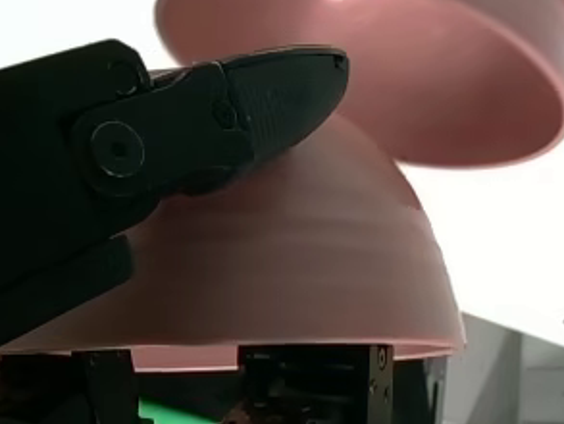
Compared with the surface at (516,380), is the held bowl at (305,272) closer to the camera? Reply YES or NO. YES
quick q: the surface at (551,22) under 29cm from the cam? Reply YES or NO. YES
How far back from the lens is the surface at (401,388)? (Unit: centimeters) around 102.8cm
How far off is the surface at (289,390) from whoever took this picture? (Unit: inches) around 5.0in
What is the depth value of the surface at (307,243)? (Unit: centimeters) around 12.1cm
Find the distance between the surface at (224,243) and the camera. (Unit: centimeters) around 11.9cm
